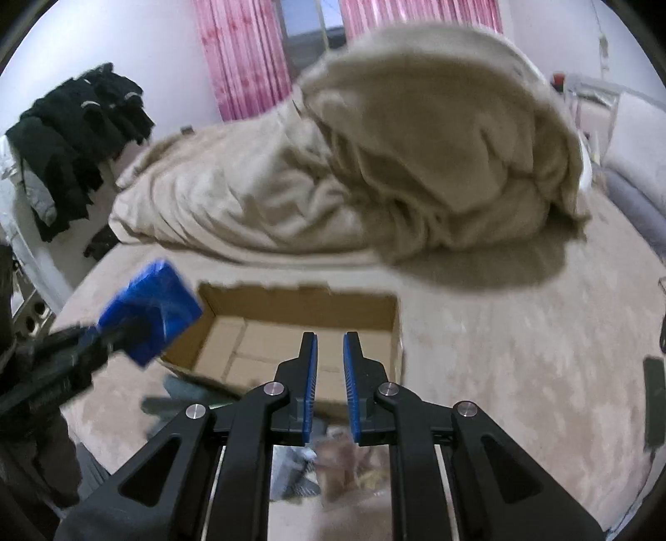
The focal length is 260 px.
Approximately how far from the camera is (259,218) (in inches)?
15.82

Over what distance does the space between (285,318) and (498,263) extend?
1.151 ft

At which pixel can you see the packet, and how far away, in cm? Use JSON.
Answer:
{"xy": [152, 312], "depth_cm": 15.0}

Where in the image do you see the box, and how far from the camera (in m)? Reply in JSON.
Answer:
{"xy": [291, 308], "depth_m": 0.308}

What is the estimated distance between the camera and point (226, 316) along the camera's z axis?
0.343m

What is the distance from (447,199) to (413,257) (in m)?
0.118

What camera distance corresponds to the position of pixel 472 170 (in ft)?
0.801

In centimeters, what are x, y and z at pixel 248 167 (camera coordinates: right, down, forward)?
(-13.3, -17.2, 38.2)

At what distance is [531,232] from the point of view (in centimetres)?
38.5

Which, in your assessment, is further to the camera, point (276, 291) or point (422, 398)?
point (276, 291)

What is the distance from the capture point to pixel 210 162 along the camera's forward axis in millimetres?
487

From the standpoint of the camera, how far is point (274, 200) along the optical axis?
14.74 inches

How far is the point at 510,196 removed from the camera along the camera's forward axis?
12.96 inches

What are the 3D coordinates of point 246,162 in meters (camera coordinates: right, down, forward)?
(-0.140, -0.186, 0.390)

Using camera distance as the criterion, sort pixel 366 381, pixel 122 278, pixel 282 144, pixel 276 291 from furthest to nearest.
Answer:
1. pixel 122 278
2. pixel 282 144
3. pixel 276 291
4. pixel 366 381

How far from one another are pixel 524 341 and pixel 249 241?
1.487 feet

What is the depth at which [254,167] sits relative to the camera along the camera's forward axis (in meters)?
0.372

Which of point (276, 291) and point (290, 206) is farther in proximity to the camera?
point (290, 206)

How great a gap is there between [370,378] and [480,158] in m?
0.262
